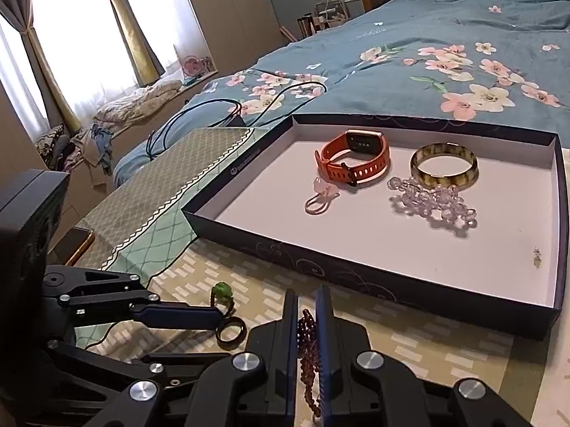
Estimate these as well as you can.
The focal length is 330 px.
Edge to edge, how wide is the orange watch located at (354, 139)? about 71 millimetres
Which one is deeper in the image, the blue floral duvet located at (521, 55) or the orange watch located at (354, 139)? the blue floral duvet
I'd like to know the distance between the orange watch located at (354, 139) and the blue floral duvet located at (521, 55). about 743 millimetres
